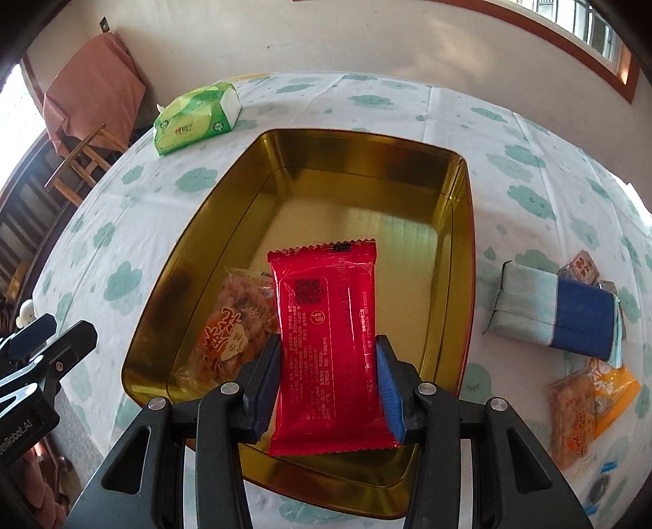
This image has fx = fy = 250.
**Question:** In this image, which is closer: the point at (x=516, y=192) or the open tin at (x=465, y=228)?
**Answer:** Should be the open tin at (x=465, y=228).

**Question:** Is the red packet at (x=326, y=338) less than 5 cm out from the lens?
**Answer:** no

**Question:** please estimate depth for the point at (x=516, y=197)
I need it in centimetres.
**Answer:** The depth is 20 cm.

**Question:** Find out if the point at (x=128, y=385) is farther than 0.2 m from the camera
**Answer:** no

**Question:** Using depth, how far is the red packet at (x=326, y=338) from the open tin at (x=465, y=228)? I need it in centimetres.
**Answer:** Roughly 11 cm.

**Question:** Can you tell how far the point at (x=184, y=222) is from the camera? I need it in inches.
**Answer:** Somewhere near 9 in.

